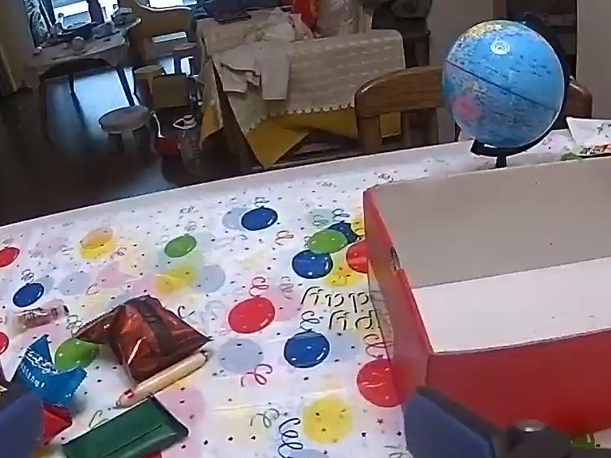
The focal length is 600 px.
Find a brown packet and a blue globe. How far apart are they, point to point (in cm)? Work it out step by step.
Brown packet: pixel (149, 337), depth ≈ 47.6 cm
Blue globe: pixel (503, 75), depth ≈ 51.9 cm
Offset in the image plane ≈ 41.1 cm
Depth offset = 51.9 - 47.6 = 4.3 cm
Straight-line distance = sqrt(offset in the image plane^2 + depth offset^2) = sqrt(41.1^2 + 4.3^2) = 41.3 cm
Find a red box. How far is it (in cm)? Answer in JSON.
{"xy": [569, 294], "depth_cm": 47.6}
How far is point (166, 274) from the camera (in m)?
0.619
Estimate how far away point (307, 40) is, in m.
2.099
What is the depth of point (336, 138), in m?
2.269
